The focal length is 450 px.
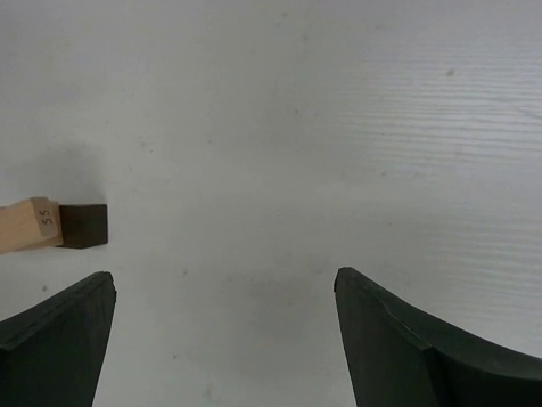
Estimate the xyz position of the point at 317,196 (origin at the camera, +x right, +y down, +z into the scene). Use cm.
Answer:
(2.8, -0.4, 27.8)

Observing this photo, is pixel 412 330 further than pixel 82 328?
No

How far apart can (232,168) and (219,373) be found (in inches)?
5.54

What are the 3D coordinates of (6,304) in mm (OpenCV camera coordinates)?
(-223, 85, 359)

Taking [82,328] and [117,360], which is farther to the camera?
[117,360]

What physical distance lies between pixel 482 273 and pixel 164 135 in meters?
0.214

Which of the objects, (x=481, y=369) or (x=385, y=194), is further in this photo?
(x=385, y=194)

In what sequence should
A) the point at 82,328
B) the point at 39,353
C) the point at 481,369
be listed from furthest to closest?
the point at 82,328
the point at 39,353
the point at 481,369

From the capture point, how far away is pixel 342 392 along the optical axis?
280 mm

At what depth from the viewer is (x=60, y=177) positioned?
0.333 metres

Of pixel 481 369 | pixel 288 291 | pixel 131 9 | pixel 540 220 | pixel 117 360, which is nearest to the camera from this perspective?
pixel 481 369

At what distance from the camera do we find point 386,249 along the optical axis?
268 millimetres

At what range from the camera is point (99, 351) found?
0.129 m

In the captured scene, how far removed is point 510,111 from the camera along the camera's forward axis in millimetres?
246

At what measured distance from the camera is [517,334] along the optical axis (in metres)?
0.250

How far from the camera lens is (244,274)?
0.295 meters

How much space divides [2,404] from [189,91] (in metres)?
0.248

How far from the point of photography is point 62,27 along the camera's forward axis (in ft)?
1.065

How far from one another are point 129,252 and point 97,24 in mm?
164

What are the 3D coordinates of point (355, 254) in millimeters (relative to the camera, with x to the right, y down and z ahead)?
(50, 31, 273)

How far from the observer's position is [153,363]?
1.048 feet

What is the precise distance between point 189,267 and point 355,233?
0.376 feet

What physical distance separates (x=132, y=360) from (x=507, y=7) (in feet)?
1.063
